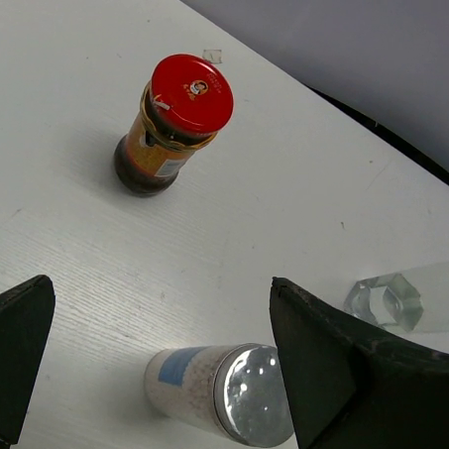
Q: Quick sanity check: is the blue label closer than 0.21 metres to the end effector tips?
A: yes
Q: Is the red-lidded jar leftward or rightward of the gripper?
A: right
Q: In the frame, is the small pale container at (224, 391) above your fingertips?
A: no
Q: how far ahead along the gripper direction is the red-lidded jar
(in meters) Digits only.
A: 0.171
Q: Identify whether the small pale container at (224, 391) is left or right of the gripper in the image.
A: right
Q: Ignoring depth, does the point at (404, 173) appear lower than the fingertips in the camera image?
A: no
